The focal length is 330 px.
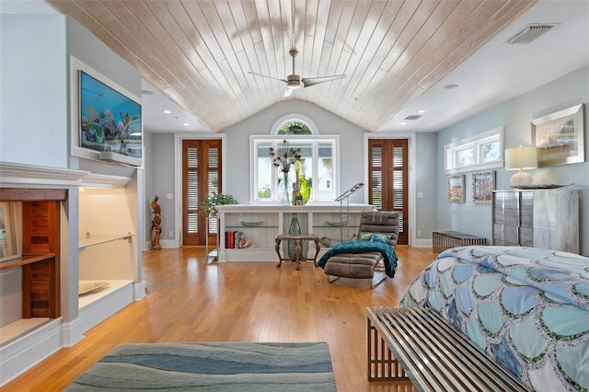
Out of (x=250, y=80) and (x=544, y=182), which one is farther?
(x=250, y=80)

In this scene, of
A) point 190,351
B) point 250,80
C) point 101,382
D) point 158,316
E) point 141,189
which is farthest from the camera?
point 250,80

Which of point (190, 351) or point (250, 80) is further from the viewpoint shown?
point (250, 80)

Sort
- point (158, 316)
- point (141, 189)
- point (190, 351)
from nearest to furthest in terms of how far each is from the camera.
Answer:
point (190, 351)
point (158, 316)
point (141, 189)

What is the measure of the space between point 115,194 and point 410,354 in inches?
134

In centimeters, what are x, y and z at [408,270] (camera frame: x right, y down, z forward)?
(173, 113, 506)

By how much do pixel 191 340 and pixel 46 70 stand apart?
2398 millimetres

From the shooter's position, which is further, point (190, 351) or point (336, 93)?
point (336, 93)

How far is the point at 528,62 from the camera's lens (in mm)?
3553

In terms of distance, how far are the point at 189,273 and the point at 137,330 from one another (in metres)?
2.09

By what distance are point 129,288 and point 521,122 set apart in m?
5.51

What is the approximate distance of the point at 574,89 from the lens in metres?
3.79

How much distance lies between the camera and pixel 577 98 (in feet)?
12.3

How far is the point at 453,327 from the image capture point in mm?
1816

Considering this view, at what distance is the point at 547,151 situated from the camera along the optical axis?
420 centimetres

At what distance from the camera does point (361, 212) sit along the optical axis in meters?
5.89

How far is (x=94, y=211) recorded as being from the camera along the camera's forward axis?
369 centimetres

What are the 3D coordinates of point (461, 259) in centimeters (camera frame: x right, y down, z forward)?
(101, 38, 201)

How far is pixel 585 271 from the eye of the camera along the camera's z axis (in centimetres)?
131

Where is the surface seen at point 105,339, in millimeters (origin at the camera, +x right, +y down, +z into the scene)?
(-1522, 1152, 2670)

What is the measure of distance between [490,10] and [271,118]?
5.29 meters

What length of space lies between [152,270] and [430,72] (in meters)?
4.76

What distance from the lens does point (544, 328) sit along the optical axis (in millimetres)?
1216
